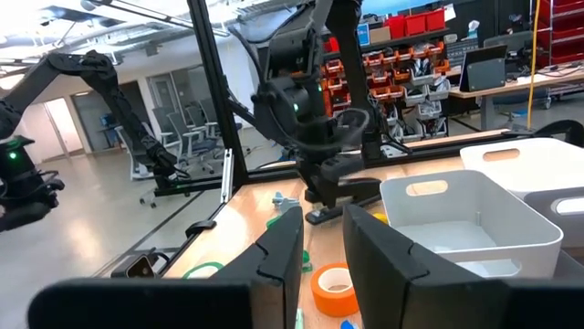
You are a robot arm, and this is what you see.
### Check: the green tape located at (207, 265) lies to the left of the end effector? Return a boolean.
true

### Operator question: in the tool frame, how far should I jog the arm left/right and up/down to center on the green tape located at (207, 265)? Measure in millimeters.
left by 134 millimeters, down by 225 millimeters

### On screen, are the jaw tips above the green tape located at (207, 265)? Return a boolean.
true

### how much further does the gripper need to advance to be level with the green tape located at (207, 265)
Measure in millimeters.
251 millimeters

